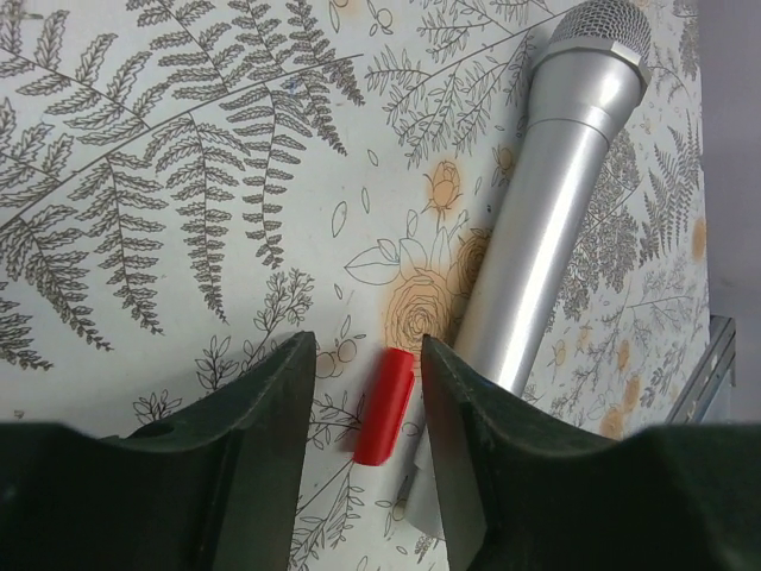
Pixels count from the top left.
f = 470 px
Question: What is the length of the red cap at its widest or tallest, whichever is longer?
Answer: 4.2 cm

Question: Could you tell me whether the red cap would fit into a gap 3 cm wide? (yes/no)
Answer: yes

